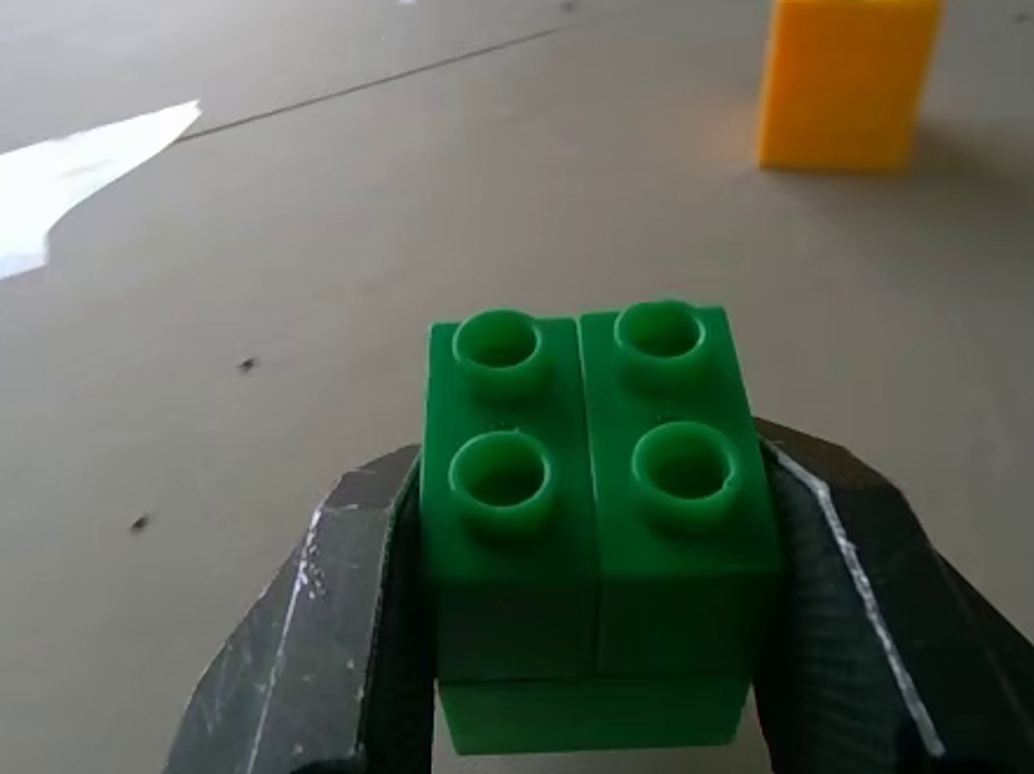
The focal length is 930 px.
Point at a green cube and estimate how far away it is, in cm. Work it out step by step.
Location: (505, 479)
Opposite edges: (496, 310), (516, 675)
Span in pixels = sqrt((516 - 496)^2 + (675 - 310)^2) = 366 px
Actual span ≈ 3.6 cm
Depth = focal length * actual span / span in pixels = 930 * 3.6 / 366 = 9.1 cm
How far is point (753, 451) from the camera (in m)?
0.085
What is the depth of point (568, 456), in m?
0.086
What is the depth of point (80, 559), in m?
0.138
